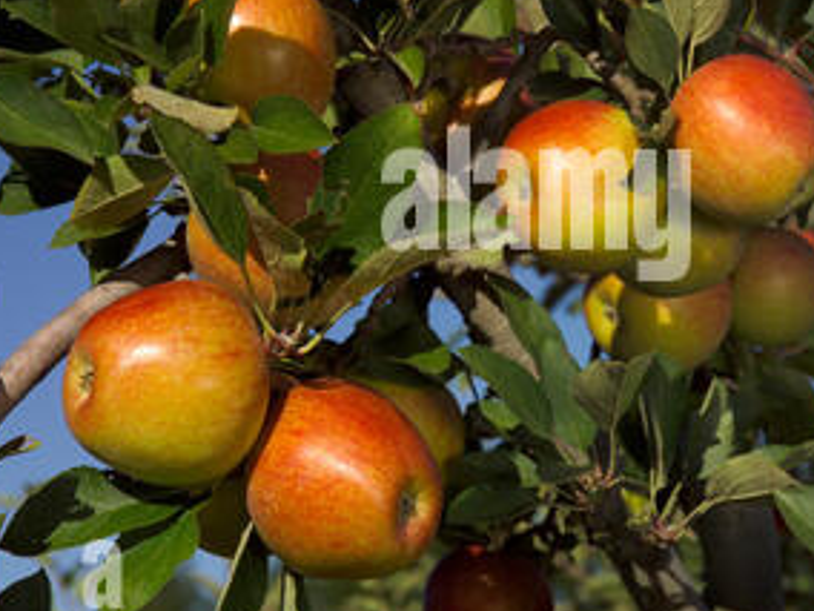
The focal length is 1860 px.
From the image, the width of the ripe apple seen at (167, 385) is estimated at 7.6 centimeters.
In this image, the depth of the green leaf seen at (81, 512) is roughly 70.1 centimeters.
